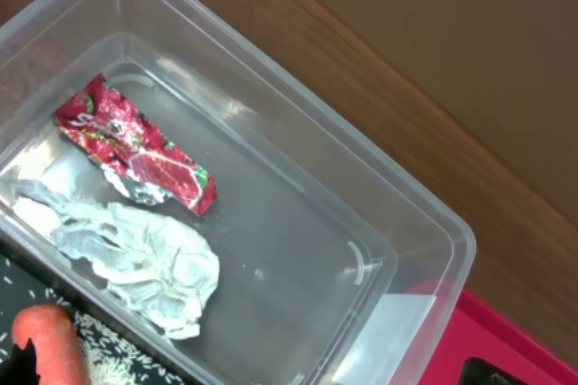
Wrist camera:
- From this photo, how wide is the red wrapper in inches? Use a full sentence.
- Measured across, the red wrapper comes to 2 inches.
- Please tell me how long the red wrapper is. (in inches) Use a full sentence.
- At its longest, the red wrapper measures roughly 5 inches.
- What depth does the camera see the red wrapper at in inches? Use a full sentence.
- The estimated depth of the red wrapper from the camera is 14 inches.
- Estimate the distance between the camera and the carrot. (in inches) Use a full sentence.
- The estimated depth of the carrot from the camera is 11 inches.
